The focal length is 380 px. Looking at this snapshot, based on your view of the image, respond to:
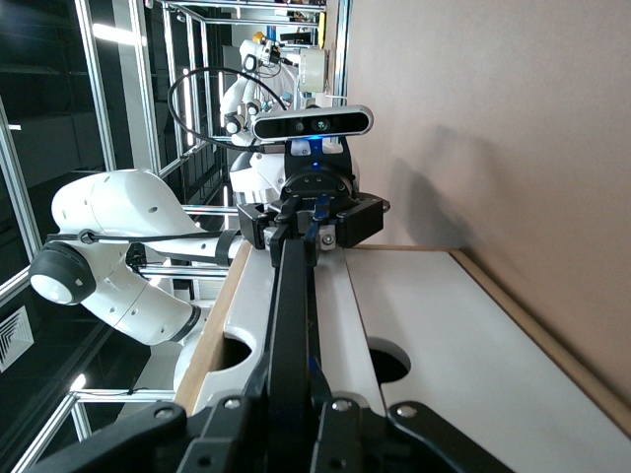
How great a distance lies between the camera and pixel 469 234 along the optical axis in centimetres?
34.2

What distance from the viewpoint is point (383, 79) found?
73.3 centimetres

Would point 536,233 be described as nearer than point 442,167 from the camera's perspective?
Yes

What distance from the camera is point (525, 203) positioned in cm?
25.9

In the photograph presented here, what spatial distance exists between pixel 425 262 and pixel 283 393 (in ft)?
0.707

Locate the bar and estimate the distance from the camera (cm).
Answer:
(293,315), 16.3 cm

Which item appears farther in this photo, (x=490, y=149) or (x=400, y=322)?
(x=490, y=149)

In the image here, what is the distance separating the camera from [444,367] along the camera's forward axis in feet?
0.629

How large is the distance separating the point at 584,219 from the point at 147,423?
0.223 m

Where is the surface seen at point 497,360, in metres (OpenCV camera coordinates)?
(0.095, 0.064, 0.200)

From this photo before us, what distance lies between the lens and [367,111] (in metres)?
0.318

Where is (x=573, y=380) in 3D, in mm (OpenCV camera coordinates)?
(127, 71, 188)

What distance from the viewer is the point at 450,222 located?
387mm

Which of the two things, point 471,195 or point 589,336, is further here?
point 471,195

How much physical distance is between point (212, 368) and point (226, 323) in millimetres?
33

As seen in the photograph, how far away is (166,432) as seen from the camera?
0.105 m

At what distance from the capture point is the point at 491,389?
0.178 meters

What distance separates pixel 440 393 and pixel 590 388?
0.075 m
